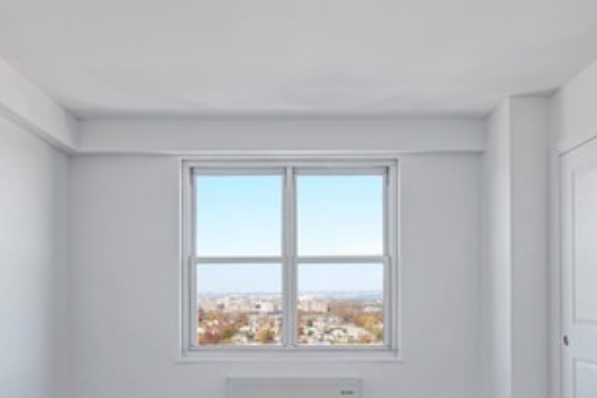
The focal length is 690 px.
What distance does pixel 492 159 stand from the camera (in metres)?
5.27

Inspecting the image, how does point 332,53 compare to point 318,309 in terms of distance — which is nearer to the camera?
point 332,53

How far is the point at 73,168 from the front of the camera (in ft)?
18.4

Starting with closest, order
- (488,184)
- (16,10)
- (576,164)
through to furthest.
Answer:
(16,10), (576,164), (488,184)

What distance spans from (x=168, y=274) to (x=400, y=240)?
188cm

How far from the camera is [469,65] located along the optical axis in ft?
13.8

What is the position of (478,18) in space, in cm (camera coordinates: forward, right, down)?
(352, 88, -87)

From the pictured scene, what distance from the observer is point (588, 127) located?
4.22 meters

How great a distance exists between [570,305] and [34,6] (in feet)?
11.6

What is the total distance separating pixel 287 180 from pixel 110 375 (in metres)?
2.13

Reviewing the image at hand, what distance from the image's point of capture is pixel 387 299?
566 centimetres

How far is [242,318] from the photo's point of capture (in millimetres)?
5648

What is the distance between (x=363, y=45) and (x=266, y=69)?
0.66m

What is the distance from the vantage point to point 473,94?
4822mm

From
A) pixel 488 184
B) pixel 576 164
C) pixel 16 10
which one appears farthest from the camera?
pixel 488 184

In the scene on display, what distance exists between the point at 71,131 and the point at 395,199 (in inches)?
102

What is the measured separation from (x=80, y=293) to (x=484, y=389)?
3.28 m

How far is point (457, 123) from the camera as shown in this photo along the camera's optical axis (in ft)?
17.9

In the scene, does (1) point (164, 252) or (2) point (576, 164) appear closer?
(2) point (576, 164)

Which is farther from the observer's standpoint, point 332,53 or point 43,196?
point 43,196

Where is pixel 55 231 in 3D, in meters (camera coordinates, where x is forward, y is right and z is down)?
(5.25, -1.86, 0.25)

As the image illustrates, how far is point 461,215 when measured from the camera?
18.3ft

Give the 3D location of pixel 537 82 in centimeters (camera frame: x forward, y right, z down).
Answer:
(456, 152, -73)
